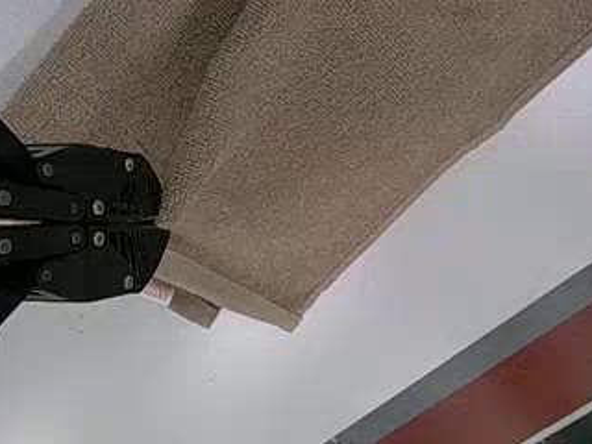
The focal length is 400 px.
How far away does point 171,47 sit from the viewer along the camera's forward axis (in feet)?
0.661

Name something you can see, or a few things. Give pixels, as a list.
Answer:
- small pale label (158, 291)

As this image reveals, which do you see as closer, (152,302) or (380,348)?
(152,302)

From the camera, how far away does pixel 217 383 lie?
33.7cm

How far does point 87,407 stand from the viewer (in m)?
0.321

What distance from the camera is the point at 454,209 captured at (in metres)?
0.294

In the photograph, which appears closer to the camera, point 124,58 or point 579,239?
point 124,58

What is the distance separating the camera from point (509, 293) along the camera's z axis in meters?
0.354

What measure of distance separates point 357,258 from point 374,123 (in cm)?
10.7

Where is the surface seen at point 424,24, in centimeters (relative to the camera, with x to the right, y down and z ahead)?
(6.8, -10.5, 21.0)

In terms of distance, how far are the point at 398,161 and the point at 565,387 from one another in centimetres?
248.7

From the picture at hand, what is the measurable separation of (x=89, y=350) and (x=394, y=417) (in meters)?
1.938

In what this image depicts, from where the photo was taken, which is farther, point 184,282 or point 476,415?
point 476,415

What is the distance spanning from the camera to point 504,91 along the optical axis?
24.3cm

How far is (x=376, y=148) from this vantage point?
0.241 m

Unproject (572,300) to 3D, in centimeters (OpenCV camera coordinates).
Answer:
(121.5, 34.6, 172.8)

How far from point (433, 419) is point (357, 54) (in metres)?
2.196

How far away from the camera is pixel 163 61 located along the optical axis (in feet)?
0.670
